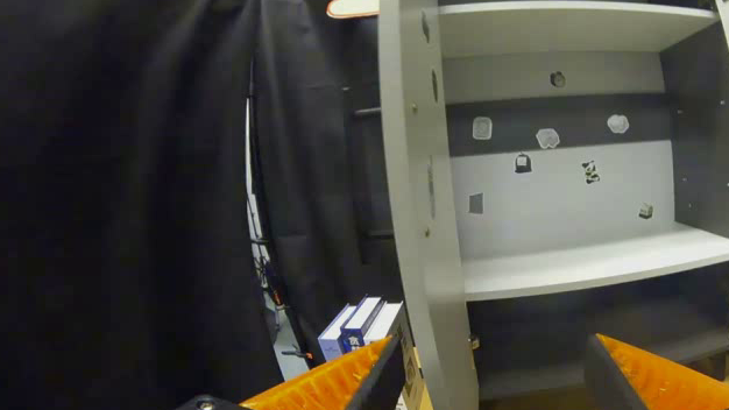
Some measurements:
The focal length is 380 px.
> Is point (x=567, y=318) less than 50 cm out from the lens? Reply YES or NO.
NO
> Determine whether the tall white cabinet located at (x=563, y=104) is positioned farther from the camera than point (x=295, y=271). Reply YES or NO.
NO
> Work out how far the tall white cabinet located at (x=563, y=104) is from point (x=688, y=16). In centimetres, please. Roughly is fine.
33
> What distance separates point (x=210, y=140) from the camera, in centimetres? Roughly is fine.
73
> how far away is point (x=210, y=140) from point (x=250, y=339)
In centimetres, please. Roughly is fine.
49
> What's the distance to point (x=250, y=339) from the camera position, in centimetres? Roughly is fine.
80
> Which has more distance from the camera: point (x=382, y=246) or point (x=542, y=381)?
point (x=382, y=246)
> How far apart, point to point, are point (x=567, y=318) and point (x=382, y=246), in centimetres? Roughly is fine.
45
